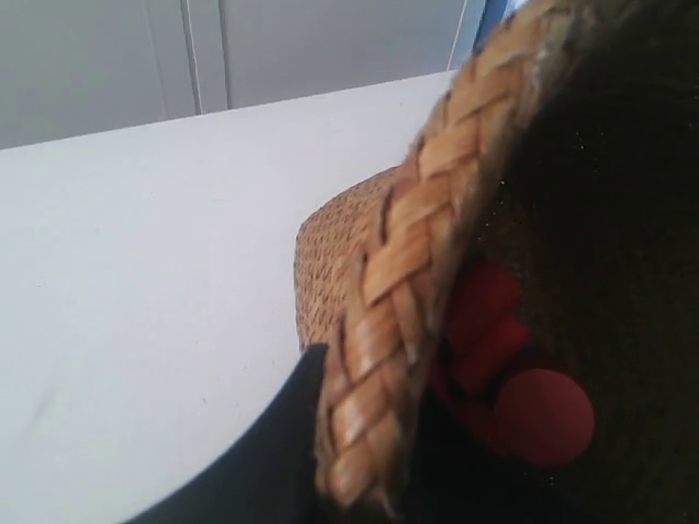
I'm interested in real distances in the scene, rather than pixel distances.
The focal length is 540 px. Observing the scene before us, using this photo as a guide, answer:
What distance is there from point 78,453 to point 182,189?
27.7 centimetres

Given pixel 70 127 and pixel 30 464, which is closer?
pixel 30 464

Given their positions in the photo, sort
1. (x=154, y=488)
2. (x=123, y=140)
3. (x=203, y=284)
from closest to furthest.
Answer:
(x=154, y=488), (x=203, y=284), (x=123, y=140)

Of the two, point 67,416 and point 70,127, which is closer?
point 67,416

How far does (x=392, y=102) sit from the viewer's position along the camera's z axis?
2.370 ft

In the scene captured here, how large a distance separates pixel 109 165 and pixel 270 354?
0.30 m

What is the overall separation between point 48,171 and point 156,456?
342mm

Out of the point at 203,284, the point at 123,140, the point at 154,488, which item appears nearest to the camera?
the point at 154,488

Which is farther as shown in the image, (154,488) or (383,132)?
(383,132)

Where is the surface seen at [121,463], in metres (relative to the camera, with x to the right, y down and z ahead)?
(-0.150, 0.150, 0.360)

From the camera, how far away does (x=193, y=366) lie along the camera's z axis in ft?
1.36

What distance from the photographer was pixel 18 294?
0.45 meters

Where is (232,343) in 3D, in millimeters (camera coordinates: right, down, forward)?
(-93, 85, 432)

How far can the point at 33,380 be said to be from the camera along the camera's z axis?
39.6 centimetres

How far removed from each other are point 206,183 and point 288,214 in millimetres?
98

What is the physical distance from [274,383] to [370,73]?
0.41 meters

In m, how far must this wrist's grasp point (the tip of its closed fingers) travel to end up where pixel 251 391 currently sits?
0.31

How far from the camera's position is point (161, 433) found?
376 millimetres

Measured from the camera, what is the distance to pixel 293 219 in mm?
542

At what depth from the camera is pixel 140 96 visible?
1.923ft

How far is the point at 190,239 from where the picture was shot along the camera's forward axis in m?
0.51

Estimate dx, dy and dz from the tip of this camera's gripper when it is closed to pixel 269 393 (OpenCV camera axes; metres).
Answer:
(-0.060, 0.085, 0.284)

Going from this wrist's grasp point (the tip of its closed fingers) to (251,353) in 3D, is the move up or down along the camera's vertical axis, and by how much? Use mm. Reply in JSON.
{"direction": "down", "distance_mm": 60}

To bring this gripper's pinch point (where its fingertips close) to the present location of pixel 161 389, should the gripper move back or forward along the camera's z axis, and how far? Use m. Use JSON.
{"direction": "forward", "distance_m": 0.280}

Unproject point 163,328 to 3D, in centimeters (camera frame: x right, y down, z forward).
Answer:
(-14.9, 7.3, 43.7)

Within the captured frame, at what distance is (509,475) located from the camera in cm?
6.9

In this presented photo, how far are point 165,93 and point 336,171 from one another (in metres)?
0.21
